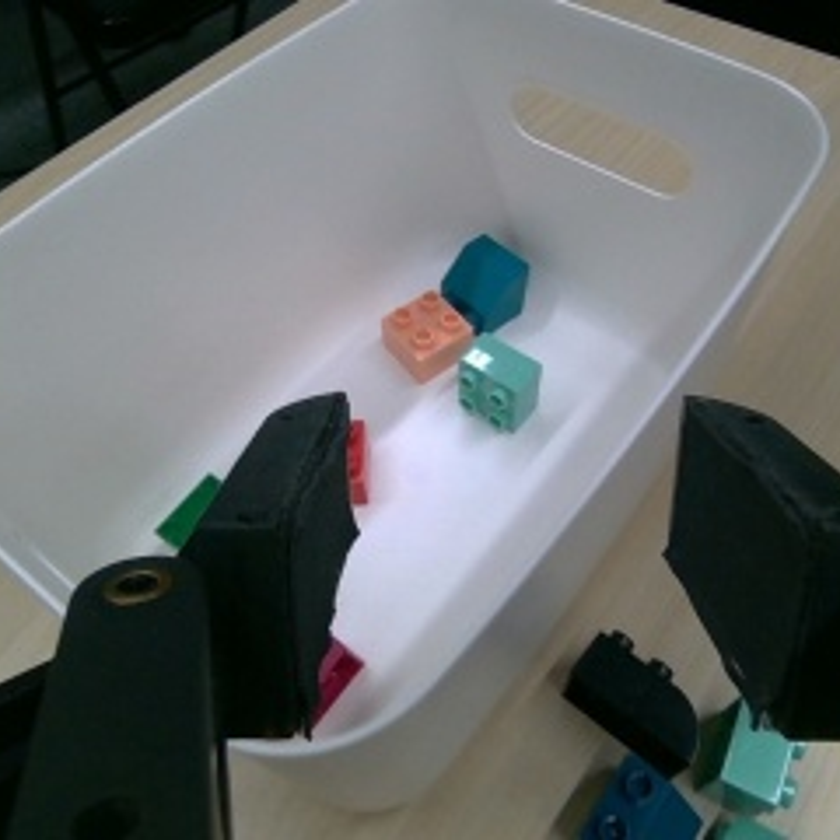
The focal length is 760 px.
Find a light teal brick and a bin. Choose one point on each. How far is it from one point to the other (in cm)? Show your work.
Light teal brick: at (502, 383), depth ≈ 32.1 cm
Bin: at (145, 264), depth ≈ 26.7 cm
Difference in the image plane ≈ 13.5 cm
Depth difference = 32.1 - 26.7 = 5.4 cm
Distance = √(difference in the image plane² + depth difference²) = √(13.5² + 5.4²) = 14.5 cm
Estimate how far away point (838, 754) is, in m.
0.271
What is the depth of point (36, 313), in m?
0.239
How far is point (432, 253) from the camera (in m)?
0.385
